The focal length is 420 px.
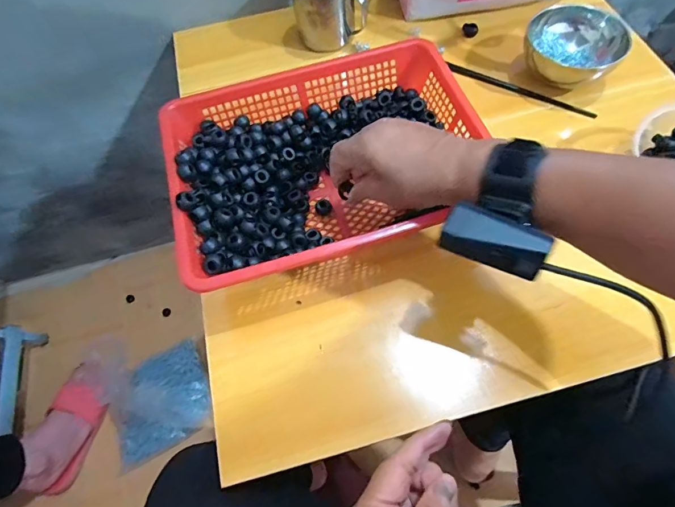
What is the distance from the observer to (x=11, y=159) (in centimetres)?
72.9

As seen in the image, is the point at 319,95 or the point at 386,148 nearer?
the point at 386,148

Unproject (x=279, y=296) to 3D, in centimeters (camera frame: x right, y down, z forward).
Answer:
(-5.7, 4.2, 40.9)

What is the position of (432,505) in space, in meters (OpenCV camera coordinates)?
(0.058, 0.154, 0.254)

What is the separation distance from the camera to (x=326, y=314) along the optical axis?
396 mm

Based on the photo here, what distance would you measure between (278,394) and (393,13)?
0.568 m

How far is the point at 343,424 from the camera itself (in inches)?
14.23

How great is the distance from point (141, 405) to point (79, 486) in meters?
0.200

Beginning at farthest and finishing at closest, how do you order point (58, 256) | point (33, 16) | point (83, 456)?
1. point (58, 256)
2. point (83, 456)
3. point (33, 16)

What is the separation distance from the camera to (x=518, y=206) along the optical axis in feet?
0.944

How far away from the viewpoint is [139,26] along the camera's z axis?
600 millimetres

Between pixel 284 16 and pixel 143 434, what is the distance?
0.777 meters

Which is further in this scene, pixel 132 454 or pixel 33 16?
pixel 132 454

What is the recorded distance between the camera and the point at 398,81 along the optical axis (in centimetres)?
47.2

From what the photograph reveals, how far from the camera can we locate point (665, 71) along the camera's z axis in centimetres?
51.1

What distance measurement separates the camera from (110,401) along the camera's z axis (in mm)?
784

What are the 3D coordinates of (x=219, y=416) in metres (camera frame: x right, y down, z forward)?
(-0.100, 0.139, 0.354)

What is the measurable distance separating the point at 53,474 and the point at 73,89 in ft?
2.212

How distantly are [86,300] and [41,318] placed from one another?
98 mm

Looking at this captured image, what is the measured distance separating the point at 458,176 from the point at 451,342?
227 millimetres

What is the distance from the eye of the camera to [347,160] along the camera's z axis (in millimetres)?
361

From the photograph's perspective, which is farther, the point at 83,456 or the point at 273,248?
the point at 83,456

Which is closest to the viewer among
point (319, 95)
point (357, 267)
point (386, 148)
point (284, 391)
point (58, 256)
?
point (386, 148)
